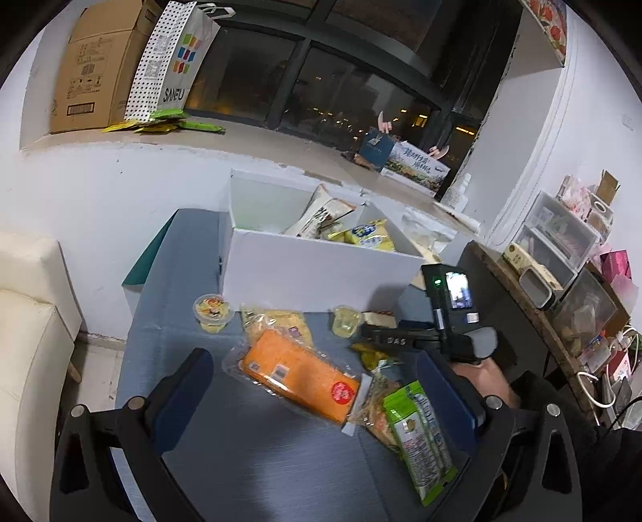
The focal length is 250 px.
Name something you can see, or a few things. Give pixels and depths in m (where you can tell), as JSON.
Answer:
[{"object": "cream sofa", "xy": [28, 341]}, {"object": "orange pack", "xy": [299, 376], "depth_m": 0.236}, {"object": "white box", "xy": [317, 269], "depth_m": 0.292}, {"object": "green pack", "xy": [417, 426], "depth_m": 0.218}, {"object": "SANFU bag", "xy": [177, 64]}, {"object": "jelly cup", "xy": [213, 311], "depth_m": 0.253}]

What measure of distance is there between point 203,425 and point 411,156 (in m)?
0.955

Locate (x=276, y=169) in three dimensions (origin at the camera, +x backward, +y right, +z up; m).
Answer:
(-0.447, -0.078, 0.213)

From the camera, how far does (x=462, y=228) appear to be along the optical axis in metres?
0.717

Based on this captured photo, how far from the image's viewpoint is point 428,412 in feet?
0.762

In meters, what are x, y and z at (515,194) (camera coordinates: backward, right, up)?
(-0.616, 0.695, 0.291)

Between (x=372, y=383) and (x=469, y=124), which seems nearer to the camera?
(x=372, y=383)

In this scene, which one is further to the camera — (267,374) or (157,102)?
(157,102)

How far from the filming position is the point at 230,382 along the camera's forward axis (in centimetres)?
22.7

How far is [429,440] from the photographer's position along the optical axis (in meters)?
0.209

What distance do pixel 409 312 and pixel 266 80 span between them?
3.051 feet

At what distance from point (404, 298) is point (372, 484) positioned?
0.353m

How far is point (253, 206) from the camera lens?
0.418 m

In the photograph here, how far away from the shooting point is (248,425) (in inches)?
7.81

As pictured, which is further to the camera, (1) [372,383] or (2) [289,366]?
(1) [372,383]

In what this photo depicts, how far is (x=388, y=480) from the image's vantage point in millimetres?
189

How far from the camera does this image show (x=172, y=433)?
0.207 feet

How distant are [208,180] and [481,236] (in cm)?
86.9
